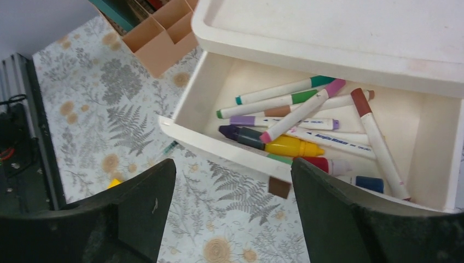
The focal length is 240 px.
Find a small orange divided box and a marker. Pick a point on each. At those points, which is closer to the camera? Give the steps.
Small orange divided box: pixel (160, 40), depth ≈ 49.2 cm
Marker: pixel (386, 161), depth ≈ 22.2 cm
Comparison: 22.2 < 49.2
Closer: marker
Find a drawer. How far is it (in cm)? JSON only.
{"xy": [418, 117], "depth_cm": 24.9}
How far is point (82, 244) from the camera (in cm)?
6.0
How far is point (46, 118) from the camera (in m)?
0.586
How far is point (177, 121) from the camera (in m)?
0.241
